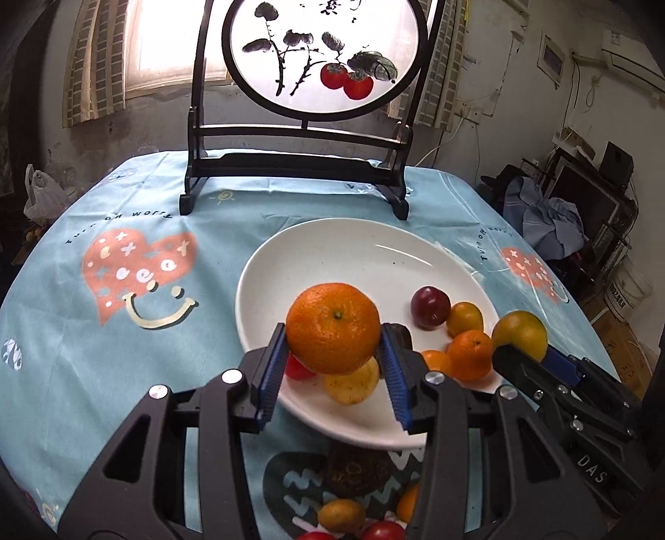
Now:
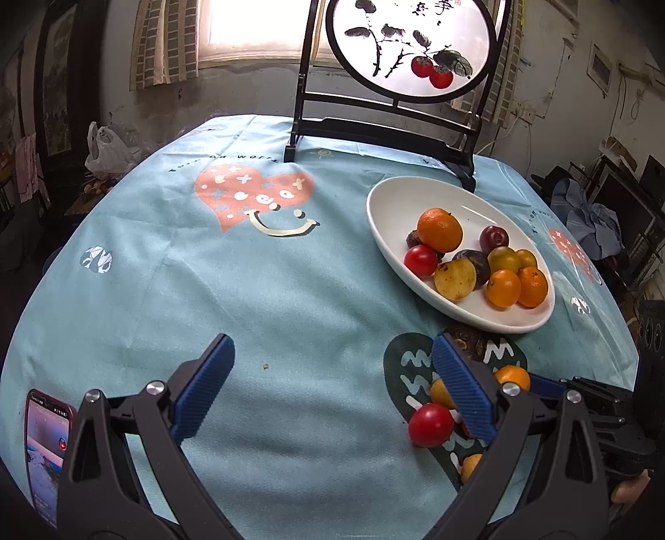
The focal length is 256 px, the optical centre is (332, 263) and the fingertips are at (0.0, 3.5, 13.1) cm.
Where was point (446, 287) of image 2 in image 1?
[332, 393]
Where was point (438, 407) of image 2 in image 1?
[326, 534]
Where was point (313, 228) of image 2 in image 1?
[190, 311]
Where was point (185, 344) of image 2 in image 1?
[80, 455]
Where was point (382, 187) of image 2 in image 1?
[269, 247]
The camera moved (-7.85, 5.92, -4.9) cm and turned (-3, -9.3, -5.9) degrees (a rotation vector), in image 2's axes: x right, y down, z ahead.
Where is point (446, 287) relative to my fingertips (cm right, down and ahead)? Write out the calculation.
Match in image 1: (332, 393)
Lens distortion: too large to triangulate
Estimated depth ≈ 20.4 cm
Right of the camera ≈ 9.8 cm
Down from the camera ≈ 2.1 cm
From the fingertips = (right, down, depth) − fingertips = (9.8, 2.1, 20.4) − (0.0, 3.5, 13.1) = (9.8, -1.4, 7.3) cm
Between the fingers? no
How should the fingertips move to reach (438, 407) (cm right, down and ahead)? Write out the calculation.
Match in image 1: (326, 534)
Lens distortion: too large to triangulate
Estimated depth ≈ 13.6 cm
Right of the camera ≈ 6.8 cm
Down from the camera ≈ 9.3 cm
From the fingertips = (right, down, depth) − fingertips = (6.8, 9.3, 13.6) − (0.0, 3.5, 13.1) = (6.8, 5.8, 0.5) cm
Between the fingers? no
